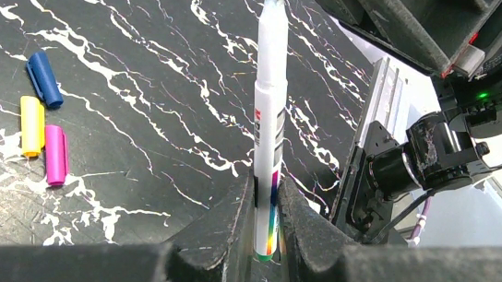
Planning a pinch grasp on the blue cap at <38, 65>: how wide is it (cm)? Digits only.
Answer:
1.6
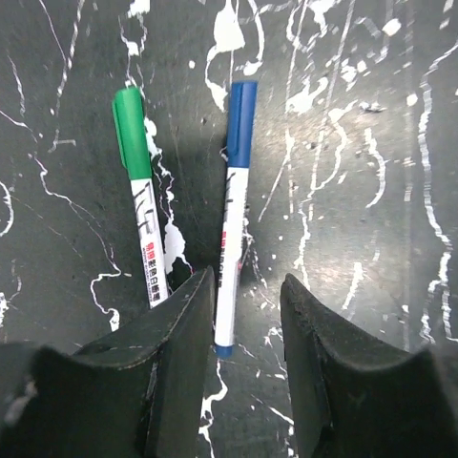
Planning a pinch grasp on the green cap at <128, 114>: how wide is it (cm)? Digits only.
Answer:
1.2
